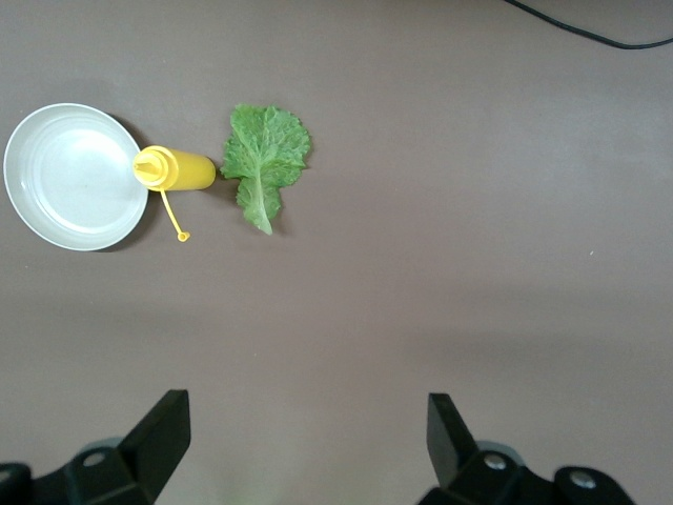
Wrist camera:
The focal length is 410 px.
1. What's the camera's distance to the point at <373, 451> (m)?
0.640 m.
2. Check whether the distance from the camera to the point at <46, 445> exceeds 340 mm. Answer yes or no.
Yes.
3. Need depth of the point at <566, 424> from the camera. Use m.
0.623 m.
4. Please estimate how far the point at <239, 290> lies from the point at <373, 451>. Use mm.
330 mm.
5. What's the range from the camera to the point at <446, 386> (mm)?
618 mm.
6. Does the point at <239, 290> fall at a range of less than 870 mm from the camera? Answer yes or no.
Yes.
